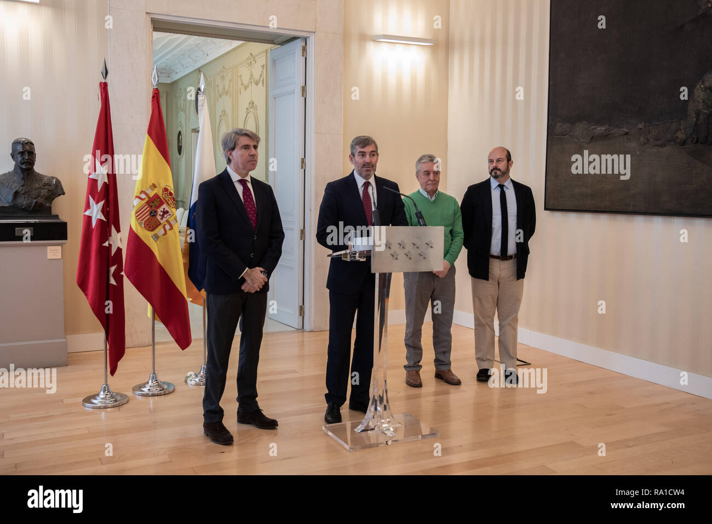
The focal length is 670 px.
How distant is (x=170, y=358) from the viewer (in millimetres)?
5793

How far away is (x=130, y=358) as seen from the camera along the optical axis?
5785 mm

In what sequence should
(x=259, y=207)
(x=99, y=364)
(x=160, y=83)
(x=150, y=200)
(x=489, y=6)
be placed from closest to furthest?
1. (x=259, y=207)
2. (x=150, y=200)
3. (x=99, y=364)
4. (x=489, y=6)
5. (x=160, y=83)

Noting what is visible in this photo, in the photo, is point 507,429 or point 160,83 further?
point 160,83

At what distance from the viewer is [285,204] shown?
720 centimetres

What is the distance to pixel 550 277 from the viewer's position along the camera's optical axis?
614 cm

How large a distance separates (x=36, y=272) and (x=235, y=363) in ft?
5.76

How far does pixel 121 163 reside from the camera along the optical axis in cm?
604

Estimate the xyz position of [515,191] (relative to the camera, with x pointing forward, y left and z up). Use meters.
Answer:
(5.04, -1.20, 0.54)

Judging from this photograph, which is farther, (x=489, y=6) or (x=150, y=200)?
(x=489, y=6)

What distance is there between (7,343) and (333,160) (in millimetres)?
3458

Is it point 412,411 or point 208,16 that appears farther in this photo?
point 208,16

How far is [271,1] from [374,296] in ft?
12.4

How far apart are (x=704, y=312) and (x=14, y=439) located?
4558 mm

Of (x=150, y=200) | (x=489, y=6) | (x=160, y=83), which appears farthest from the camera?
(x=160, y=83)

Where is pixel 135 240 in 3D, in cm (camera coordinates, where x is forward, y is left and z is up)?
(459, 151, 14)

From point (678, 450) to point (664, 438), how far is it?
19cm

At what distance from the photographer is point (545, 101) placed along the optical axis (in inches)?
240

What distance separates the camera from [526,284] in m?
6.44

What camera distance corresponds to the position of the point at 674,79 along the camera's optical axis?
4867mm

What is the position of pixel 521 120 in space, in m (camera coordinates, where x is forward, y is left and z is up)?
(6.41, -1.59, 1.35)

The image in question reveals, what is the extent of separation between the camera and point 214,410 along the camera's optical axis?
12.5 ft

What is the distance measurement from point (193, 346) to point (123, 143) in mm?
1970
